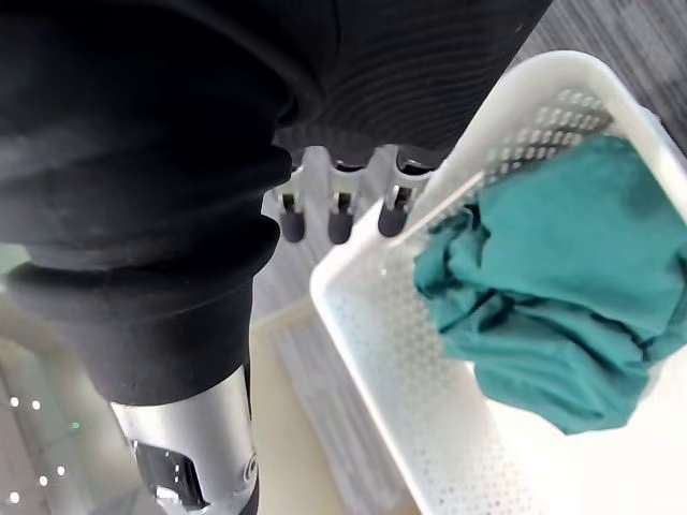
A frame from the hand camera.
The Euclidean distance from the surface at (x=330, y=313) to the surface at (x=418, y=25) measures 0.273 m.
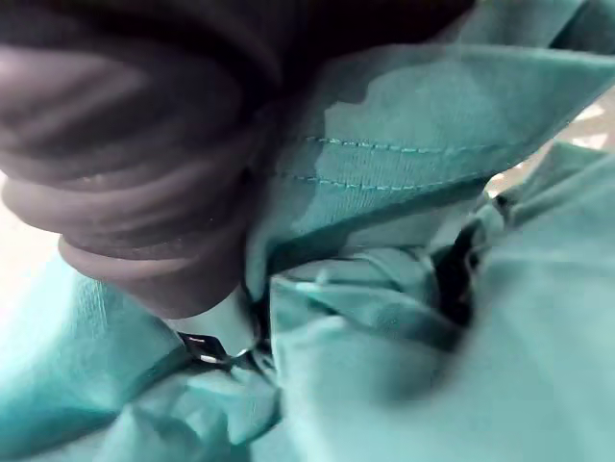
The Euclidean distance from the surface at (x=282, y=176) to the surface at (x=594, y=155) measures 0.078 m.
